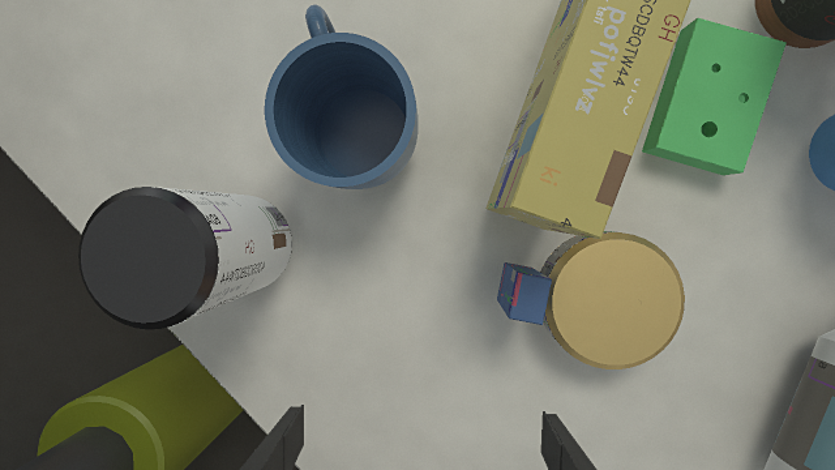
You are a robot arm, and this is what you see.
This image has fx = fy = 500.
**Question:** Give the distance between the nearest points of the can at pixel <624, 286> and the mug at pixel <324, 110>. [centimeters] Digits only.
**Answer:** 11.0

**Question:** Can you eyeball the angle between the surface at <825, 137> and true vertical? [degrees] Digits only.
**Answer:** 10

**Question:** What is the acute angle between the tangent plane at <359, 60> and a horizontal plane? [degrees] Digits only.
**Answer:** 89

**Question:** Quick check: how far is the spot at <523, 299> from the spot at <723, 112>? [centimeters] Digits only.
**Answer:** 17.3

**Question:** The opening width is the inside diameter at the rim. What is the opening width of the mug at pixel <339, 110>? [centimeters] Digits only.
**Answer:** 6.8

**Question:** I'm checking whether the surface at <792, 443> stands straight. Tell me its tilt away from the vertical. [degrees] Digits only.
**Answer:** 1

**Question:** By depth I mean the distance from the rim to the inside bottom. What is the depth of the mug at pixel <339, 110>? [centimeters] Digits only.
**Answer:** 8.2

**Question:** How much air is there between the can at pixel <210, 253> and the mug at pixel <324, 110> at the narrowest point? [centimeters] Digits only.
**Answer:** 3.9

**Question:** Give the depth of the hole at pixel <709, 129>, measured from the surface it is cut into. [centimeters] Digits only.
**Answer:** 1.3

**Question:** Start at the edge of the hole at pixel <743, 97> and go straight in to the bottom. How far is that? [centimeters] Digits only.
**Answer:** 0.4

